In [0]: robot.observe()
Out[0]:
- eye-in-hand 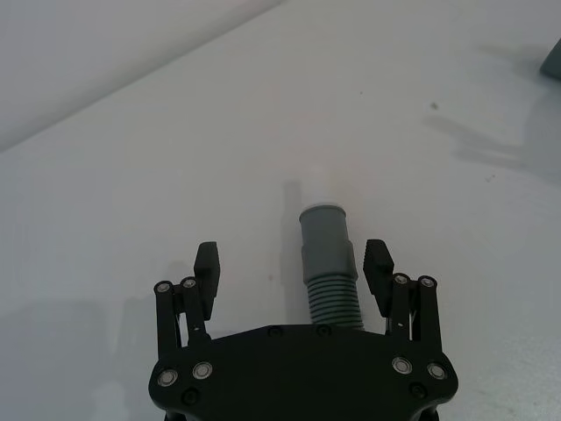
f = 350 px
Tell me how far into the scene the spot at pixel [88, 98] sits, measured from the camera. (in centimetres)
33.4 cm
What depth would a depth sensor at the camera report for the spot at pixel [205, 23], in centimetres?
35.0 cm
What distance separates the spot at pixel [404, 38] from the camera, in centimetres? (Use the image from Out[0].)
31.9 cm
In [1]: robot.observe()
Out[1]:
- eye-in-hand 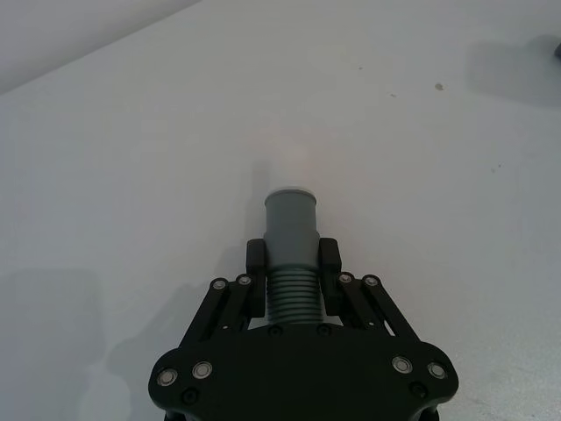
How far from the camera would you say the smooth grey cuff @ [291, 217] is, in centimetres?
16.1 cm
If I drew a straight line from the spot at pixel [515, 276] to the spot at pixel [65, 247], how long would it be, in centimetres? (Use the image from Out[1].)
25.4 cm
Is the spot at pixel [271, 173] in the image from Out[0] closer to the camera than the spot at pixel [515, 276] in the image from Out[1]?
no
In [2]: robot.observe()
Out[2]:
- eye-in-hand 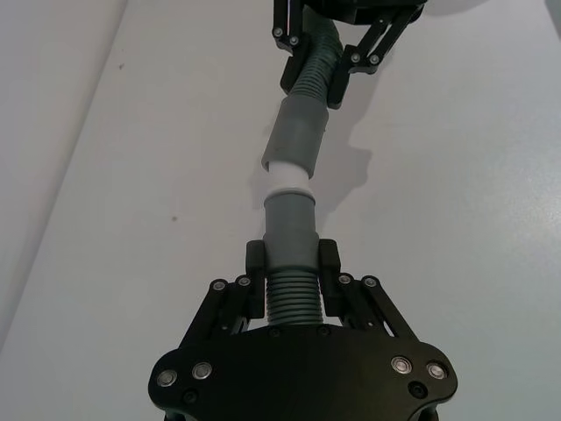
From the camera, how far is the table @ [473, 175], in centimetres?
30.2 cm
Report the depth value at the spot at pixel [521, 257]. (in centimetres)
25.9 cm
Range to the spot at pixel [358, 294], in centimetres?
14.2 cm
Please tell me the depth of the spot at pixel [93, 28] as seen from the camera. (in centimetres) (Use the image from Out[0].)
29.2 cm
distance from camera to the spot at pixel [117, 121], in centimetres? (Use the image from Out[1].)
23.3 cm
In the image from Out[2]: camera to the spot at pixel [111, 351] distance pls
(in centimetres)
28.7 cm
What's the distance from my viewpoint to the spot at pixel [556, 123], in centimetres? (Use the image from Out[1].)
25.0 cm
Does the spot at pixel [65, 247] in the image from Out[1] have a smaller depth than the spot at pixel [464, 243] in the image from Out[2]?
yes
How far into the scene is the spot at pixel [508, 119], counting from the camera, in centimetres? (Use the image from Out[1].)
24.6 cm
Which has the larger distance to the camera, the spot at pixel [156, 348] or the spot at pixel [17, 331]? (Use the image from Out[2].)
the spot at pixel [17, 331]
